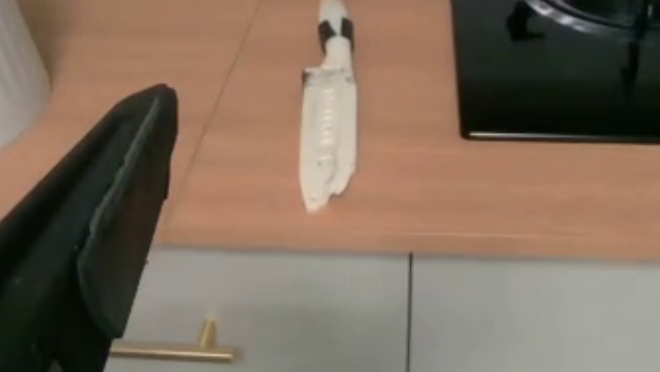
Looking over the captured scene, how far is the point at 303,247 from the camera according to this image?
0.431 meters

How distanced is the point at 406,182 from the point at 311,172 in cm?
6.5

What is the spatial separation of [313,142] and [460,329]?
0.176 meters

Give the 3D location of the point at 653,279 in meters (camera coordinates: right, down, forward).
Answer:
(0.215, 0.062, 0.425)

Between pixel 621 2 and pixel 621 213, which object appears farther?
pixel 621 2

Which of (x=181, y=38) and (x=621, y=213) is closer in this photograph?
(x=621, y=213)

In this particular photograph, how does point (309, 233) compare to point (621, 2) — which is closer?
point (309, 233)

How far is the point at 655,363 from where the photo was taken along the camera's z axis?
1.582ft

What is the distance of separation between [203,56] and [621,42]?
0.362 meters

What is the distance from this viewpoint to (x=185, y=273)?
1.634 feet

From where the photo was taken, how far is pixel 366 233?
1.379 ft

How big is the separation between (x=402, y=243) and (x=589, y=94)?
8.01 inches

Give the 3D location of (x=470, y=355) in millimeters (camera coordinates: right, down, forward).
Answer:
(108, 128, 506)

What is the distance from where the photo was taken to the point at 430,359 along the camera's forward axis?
1.692 feet

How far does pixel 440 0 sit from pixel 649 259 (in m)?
0.313

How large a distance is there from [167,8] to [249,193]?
0.263m

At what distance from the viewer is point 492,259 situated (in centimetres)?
44.5

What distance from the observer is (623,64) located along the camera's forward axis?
0.517 metres

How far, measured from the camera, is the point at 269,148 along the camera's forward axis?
0.473 m

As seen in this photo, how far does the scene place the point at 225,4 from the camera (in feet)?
2.016

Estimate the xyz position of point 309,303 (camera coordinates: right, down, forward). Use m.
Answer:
(-0.015, 0.086, 0.499)
